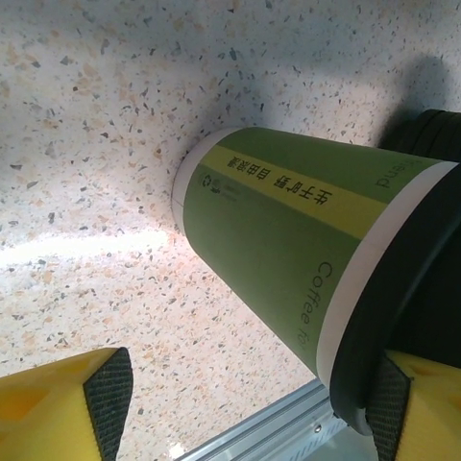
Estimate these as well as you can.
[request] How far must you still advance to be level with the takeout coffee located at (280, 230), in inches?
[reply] 1.1 inches
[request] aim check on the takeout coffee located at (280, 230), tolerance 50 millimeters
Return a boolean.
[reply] true
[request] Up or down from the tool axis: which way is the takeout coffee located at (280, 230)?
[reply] up
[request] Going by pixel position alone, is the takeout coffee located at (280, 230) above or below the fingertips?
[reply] above
